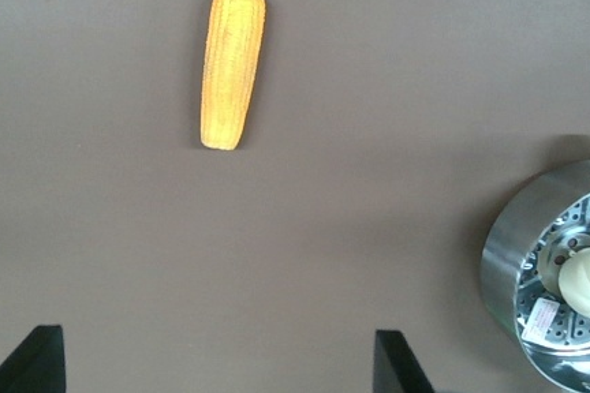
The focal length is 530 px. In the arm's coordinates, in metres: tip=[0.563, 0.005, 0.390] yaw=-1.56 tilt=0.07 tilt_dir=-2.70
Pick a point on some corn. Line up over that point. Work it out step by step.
Corn: pixel (235, 30)
Spot straight below the gripper: (233, 145)
Error right in the picture ≈ 0.005 m
Error up in the picture ≈ 0.109 m
Picture right, in the arm's axes = (cos(yaw), sin(yaw)) = (cos(-1.56), sin(-1.56)) = (0.011, -1.000)
Picture up, in the arm's axes = (-sin(yaw), cos(yaw)) = (1.000, 0.011)
Move = error right · picture right + error up · picture up = 0.005 · (0.011, -1.000) + 0.109 · (1.000, 0.011) = (0.109, -0.004) m
New position = tip + move = (0.563, 0.005) + (0.109, -0.004) = (0.672, 0.001) m
Distance to move = √(0.109² + (-0.004)²) = 0.109 m
Lined up to begin with (within 0.02 m)? 0.109 ≥ 0.02, so no
